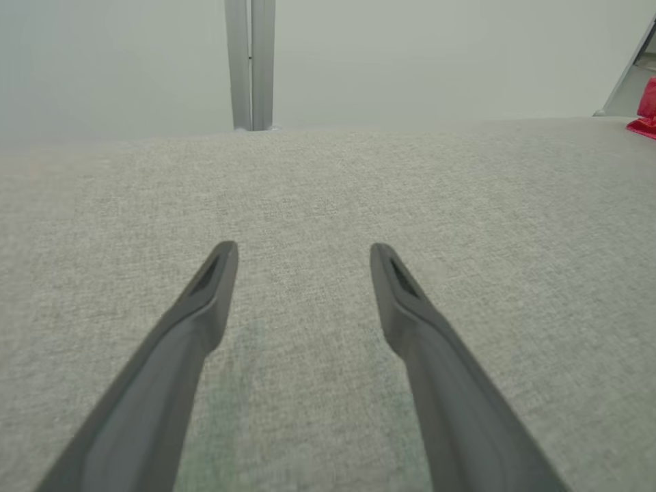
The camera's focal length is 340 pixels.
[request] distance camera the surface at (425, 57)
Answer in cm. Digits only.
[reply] 64.0
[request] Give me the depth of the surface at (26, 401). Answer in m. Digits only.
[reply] 0.093
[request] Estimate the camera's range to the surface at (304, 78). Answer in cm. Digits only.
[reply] 57.6
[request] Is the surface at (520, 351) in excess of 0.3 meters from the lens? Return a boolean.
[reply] False
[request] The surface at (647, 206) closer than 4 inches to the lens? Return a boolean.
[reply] False
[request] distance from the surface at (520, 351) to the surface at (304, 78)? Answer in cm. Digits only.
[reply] 56.7
